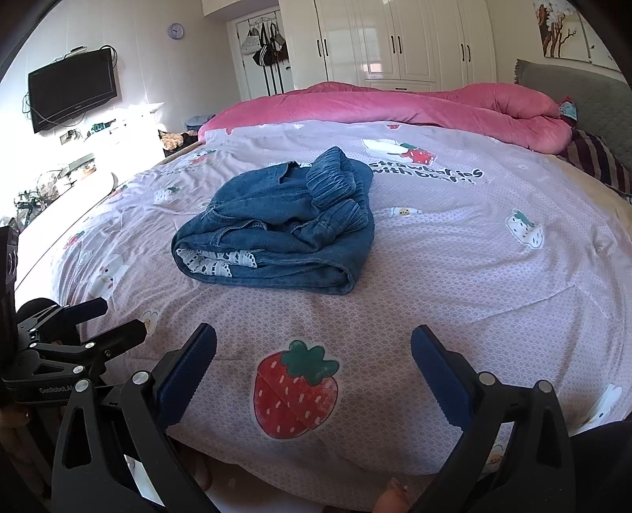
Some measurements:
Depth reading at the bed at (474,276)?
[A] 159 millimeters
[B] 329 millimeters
A
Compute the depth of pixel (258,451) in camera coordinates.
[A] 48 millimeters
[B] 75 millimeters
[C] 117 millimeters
C
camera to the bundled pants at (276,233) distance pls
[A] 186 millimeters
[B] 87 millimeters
A
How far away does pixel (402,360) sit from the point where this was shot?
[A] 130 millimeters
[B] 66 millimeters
A
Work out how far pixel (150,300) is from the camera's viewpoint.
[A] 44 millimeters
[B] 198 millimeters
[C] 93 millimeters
B
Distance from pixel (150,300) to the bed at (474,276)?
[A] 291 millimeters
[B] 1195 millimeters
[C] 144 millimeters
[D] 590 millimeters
A
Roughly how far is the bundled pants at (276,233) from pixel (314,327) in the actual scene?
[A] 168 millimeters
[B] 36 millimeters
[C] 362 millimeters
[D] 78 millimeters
D
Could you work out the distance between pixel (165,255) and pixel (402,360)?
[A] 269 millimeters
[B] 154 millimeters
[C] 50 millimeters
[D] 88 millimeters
A
